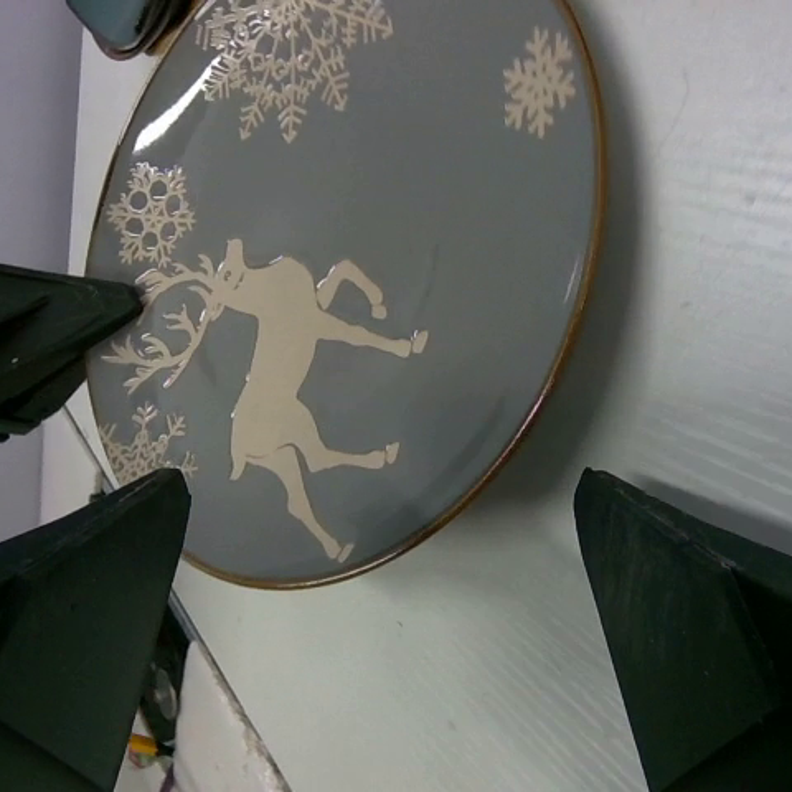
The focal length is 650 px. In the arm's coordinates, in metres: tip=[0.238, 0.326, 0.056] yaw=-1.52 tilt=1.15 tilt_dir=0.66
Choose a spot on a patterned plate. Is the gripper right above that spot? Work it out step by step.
Patterned plate: pixel (352, 205)
Where the gripper would land: (469, 473)
Offset right in the image ≈ -0.053 m
Offset up in the image ≈ 0.081 m
Image right, in the arm's axes = (cos(yaw), sin(yaw)) = (cos(-1.52), sin(-1.52)) = (0.051, -0.999)
Image up, in the arm's axes = (-sin(yaw), cos(yaw)) = (0.999, 0.051)
Move = offset right × image right + offset up × image up = -0.053 × (0.051, -0.999) + 0.081 × (0.999, 0.051) = (0.078, 0.057) m
Goal = tip + move = (0.238, 0.326) + (0.078, 0.057) = (0.316, 0.383) m
Distance to move = √(0.078² + 0.057²) = 0.097 m
Lined up (within 0.02 m)? 0.097 ≥ 0.02, so no
